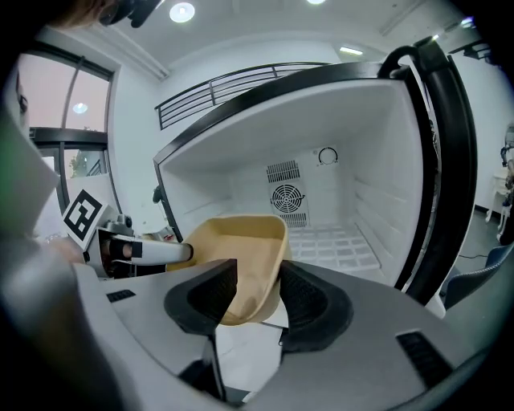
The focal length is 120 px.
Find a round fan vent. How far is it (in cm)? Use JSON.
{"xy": [286, 197], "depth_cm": 32.2}
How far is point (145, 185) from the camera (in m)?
2.029
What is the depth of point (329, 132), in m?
0.195
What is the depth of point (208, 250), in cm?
16.1
